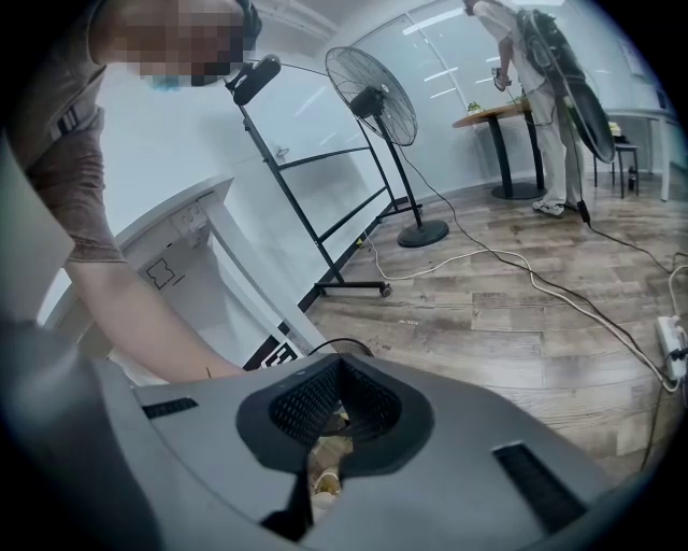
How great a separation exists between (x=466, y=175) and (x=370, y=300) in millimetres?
2114

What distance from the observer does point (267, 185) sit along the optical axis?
972mm

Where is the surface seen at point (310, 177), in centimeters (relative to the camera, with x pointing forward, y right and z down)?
(124.1, -27.8, -77.9)

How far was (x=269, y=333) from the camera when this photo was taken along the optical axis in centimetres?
91.9

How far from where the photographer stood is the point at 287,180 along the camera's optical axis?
1086mm

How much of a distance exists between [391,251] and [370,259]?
7.29 inches

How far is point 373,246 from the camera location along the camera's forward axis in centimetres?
147.2

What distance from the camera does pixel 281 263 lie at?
1035 millimetres

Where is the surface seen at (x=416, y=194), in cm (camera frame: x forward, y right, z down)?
(214.3, 107.1, -111.2)

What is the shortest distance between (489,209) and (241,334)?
78.44 inches

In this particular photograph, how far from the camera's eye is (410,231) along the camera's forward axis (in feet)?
4.206

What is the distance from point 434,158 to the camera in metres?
1.705

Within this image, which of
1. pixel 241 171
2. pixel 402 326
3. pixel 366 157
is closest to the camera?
pixel 402 326

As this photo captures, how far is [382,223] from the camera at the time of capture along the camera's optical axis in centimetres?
195.2

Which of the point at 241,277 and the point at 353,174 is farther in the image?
the point at 353,174

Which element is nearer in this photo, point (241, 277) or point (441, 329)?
point (441, 329)

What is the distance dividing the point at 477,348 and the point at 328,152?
4.392 ft

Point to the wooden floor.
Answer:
[516, 323]
